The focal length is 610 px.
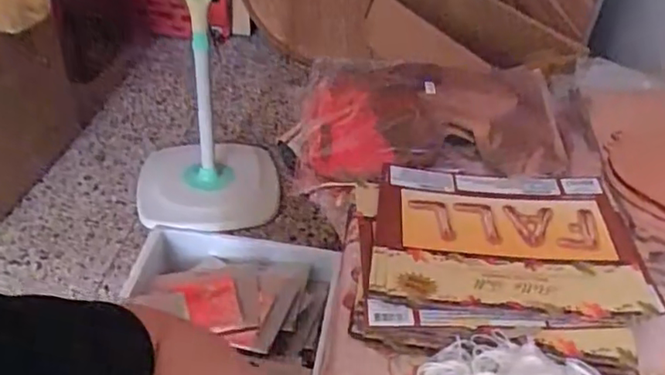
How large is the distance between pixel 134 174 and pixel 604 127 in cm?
122.9

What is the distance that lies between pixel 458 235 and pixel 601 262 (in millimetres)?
111

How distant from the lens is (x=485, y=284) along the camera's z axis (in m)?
0.447

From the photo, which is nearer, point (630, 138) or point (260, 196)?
point (630, 138)

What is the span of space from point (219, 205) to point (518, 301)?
113.5cm

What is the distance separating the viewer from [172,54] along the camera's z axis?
207.1cm

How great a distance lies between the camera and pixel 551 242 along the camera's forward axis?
0.482 meters

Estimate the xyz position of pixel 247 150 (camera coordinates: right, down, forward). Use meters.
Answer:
(-0.244, -0.105, 1.748)

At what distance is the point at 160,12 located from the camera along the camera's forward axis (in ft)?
6.462

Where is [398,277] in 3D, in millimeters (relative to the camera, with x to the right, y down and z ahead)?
(49, 66, 447)

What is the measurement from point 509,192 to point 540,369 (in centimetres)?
19.0

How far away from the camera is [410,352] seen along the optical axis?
43.2cm

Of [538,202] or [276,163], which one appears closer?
[538,202]

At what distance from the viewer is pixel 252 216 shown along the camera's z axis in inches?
58.48

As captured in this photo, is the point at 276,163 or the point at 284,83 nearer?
the point at 276,163

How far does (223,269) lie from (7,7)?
727 mm

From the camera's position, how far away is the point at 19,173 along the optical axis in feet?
4.860

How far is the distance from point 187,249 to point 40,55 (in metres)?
0.729

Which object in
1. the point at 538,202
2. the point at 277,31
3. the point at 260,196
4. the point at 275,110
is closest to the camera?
the point at 538,202

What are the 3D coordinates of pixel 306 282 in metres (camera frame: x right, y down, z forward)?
(-0.045, 0.166, 1.055)

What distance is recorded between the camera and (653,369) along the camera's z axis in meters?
0.428

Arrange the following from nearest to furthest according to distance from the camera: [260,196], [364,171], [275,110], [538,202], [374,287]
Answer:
1. [374,287]
2. [538,202]
3. [364,171]
4. [260,196]
5. [275,110]

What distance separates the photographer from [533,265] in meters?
0.463
